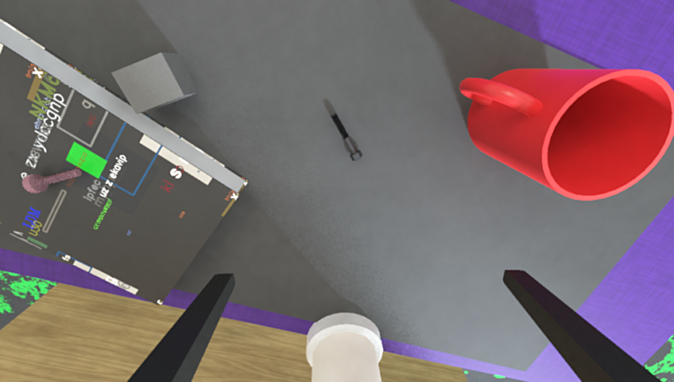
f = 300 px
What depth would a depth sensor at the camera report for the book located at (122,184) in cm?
24.1
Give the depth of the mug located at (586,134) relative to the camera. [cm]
22.6
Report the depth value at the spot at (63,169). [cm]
23.4
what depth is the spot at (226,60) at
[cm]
23.9
